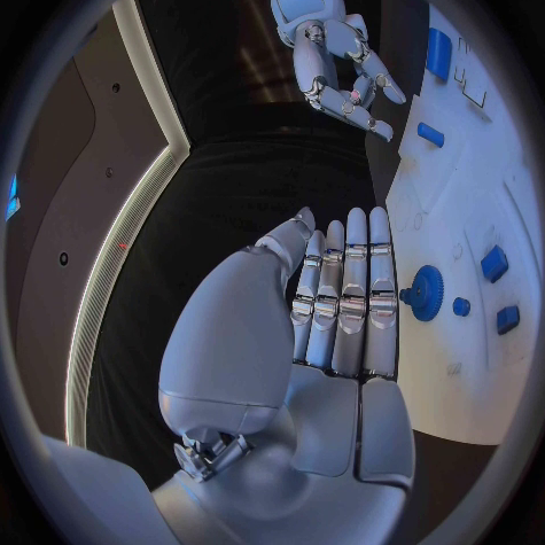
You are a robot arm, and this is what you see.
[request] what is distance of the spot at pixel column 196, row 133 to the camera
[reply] 48 in
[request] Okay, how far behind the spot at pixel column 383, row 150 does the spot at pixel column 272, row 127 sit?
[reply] 29 in
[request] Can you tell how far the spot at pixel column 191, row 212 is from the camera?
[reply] 36 in
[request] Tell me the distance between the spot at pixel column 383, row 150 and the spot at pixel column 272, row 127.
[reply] 42 in
